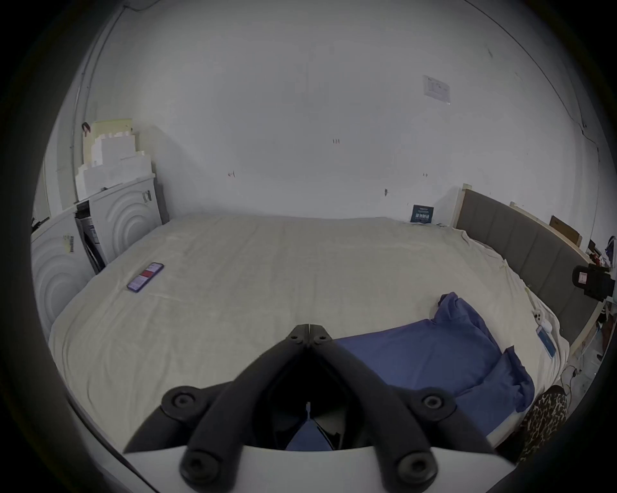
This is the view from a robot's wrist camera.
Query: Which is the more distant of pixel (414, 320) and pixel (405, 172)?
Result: pixel (405, 172)
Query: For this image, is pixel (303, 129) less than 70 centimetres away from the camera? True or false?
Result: false
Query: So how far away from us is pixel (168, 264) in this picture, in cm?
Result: ~57 centimetres
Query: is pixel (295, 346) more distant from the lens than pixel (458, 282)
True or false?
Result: false
